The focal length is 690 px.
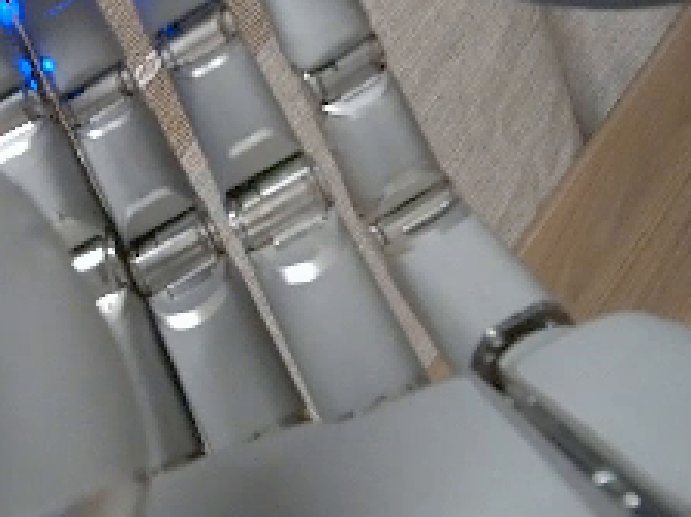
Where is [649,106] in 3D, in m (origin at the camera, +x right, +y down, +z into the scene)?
(0.230, -0.112, 0.625)

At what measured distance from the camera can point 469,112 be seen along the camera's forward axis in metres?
0.584

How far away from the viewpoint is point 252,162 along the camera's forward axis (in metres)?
0.100

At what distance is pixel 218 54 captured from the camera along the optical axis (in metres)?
0.099

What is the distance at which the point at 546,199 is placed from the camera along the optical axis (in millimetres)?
622

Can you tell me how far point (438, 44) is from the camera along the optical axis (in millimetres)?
570

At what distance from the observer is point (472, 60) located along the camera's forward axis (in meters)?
0.586

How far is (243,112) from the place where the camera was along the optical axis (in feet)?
0.330

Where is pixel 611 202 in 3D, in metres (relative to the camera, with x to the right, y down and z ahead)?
(0.183, -0.038, 0.563)

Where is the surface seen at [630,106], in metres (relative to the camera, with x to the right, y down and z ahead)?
(0.223, -0.116, 0.643)

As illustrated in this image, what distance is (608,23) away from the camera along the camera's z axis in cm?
69.9

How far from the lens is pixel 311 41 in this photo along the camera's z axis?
0.334ft
